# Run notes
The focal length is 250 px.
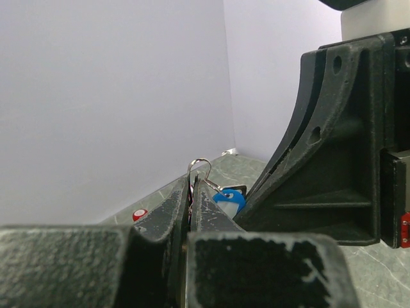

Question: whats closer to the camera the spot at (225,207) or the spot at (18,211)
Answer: The spot at (225,207)

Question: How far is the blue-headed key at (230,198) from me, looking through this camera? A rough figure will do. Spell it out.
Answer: Fifteen centimetres

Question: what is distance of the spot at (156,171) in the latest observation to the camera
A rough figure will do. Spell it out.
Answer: Seventy-nine centimetres

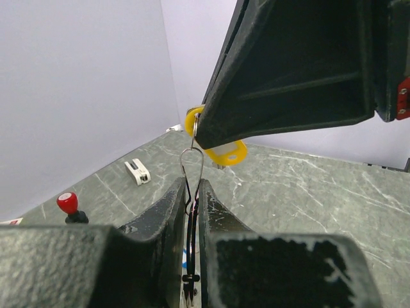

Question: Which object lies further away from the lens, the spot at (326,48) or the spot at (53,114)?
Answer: The spot at (53,114)

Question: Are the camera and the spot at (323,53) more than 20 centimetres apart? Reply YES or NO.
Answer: NO

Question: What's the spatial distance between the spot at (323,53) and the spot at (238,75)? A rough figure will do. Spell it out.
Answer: Three centimetres

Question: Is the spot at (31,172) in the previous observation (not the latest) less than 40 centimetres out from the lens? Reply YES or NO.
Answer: NO

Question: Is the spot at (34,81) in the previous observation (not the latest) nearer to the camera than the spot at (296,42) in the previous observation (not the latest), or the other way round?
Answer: The spot at (34,81) in the previous observation (not the latest)

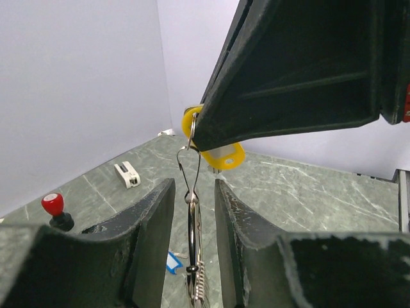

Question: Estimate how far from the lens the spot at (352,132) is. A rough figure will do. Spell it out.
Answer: Sixty-two centimetres

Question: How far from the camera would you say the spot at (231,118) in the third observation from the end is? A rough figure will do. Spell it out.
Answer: Ninety-seven centimetres

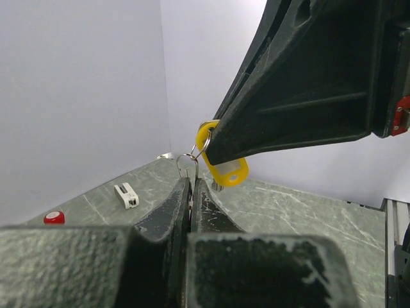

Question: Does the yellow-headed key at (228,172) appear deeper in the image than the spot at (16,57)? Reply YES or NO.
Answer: NO

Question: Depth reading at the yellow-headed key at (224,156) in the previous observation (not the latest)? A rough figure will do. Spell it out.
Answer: Fifteen centimetres

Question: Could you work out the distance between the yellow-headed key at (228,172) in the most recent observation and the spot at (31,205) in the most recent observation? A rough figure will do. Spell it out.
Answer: Sixty-six centimetres

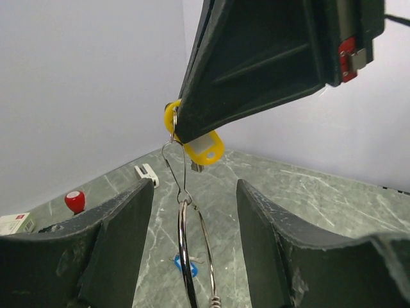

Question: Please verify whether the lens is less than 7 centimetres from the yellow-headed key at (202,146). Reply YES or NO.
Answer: NO

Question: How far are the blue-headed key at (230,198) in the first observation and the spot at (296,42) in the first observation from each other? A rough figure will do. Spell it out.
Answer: Sixty-eight centimetres

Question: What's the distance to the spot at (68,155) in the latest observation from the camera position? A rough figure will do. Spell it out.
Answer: Sixty-four centimetres

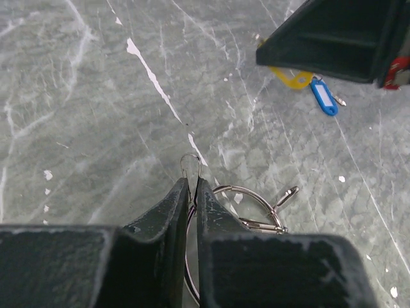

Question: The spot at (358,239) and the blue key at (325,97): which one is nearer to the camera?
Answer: The spot at (358,239)

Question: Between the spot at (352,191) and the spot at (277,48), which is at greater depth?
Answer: The spot at (352,191)

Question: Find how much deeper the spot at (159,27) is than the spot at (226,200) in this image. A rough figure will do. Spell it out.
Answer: Seven centimetres

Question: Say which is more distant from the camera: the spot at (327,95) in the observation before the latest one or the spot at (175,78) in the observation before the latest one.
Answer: The spot at (175,78) in the observation before the latest one

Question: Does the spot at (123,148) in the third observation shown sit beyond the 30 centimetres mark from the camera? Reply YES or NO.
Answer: YES

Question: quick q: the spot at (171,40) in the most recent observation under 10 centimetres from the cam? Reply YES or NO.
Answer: NO

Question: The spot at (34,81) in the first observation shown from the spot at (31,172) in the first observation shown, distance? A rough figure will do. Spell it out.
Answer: Twenty centimetres

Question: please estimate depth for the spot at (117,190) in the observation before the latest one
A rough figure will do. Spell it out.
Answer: Sixty-three centimetres

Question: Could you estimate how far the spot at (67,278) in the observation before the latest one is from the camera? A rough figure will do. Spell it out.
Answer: Six centimetres

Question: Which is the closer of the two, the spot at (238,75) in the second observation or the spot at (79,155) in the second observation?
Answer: The spot at (238,75) in the second observation

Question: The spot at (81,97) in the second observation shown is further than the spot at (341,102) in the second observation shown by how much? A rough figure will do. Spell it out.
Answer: Fifty-four centimetres

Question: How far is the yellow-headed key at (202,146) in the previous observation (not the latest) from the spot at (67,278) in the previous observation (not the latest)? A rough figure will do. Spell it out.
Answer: Ten centimetres

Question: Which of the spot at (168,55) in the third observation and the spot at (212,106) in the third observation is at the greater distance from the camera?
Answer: The spot at (168,55) in the third observation

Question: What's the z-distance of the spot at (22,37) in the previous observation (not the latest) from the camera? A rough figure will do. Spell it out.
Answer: Fifty centimetres

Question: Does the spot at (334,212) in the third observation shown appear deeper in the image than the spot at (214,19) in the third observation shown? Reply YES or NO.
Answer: NO

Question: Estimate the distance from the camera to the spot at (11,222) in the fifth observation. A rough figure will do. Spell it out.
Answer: Forty-seven centimetres

